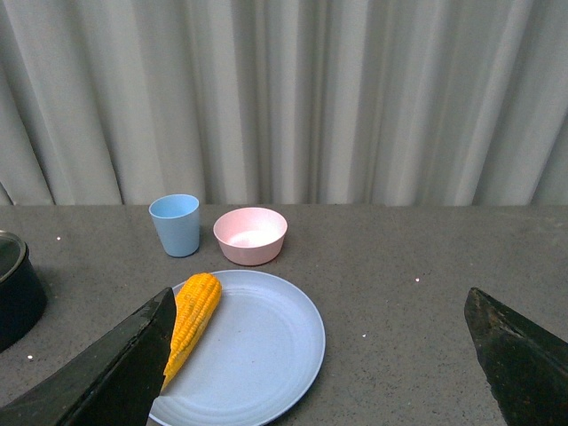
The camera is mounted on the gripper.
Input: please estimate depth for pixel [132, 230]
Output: ~0.648m.
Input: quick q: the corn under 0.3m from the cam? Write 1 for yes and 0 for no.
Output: 0
